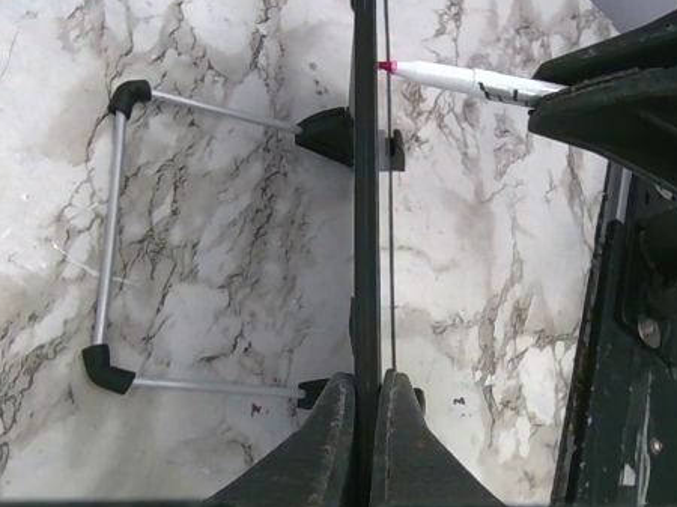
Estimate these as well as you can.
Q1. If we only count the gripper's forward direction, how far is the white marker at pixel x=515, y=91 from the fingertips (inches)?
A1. 5.0 in.

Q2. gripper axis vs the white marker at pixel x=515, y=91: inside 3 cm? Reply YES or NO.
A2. NO.

